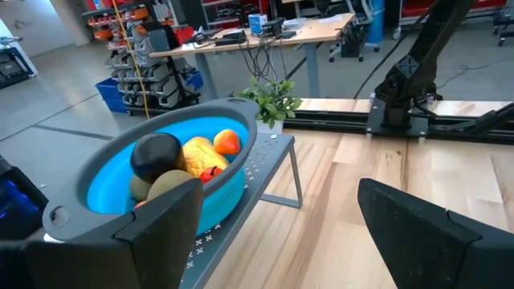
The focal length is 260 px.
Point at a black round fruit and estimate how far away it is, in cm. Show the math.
Pixel: (157, 155)
Edges: (131, 166), (181, 146)
Apparent size = √((181 - 131)² + (166 - 146)²) = 54 px
Real size ≈ 5.4 cm
Depth = focal length × real size / apparent size = 260 × 5.4 / 54 = 26.0 cm
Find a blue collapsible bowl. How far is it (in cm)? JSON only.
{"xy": [95, 201], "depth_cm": 26.1}
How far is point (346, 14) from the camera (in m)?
2.093
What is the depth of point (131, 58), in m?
2.836
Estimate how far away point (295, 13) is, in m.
4.180
